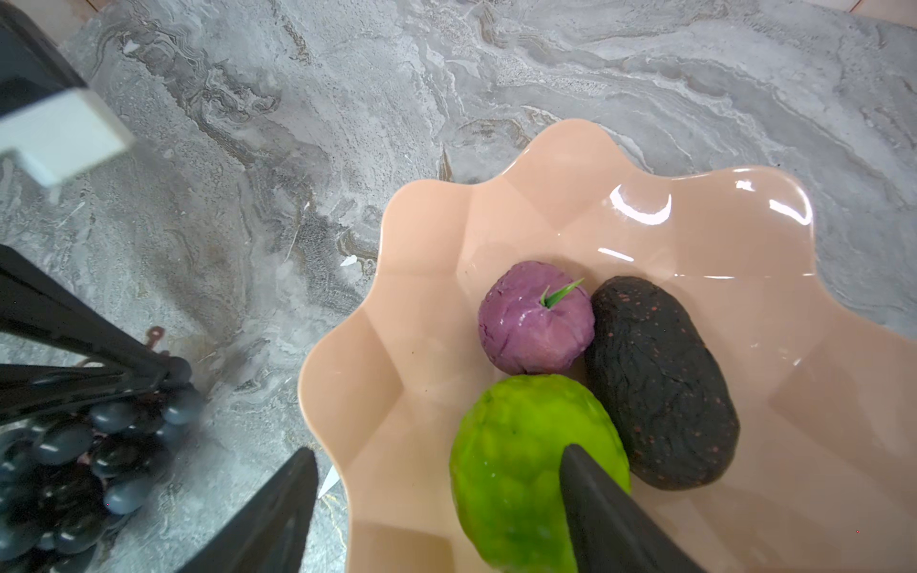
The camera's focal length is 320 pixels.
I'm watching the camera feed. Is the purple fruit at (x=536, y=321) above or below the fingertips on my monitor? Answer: In the picture, the purple fruit at (x=536, y=321) is above the fingertips.
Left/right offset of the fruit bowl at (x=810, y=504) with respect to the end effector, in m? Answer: Probably 0.156 metres to the right.
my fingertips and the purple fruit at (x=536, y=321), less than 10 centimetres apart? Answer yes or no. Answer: yes
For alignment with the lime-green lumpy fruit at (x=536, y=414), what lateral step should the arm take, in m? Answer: Estimate: 0.038 metres to the right.
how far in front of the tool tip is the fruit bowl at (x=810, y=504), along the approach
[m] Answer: About 0.016 metres, forward only.
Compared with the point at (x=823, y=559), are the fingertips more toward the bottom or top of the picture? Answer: The fingertips are closer to the top edge than the point at (x=823, y=559).
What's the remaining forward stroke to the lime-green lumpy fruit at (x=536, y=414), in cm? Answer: Approximately 2.2 centimetres.
